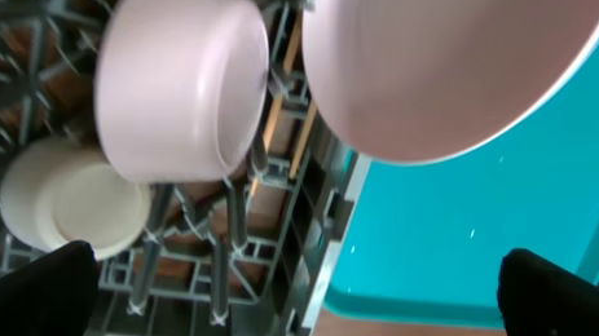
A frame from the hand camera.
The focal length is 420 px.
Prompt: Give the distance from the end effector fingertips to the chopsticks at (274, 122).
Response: 209 millimetres

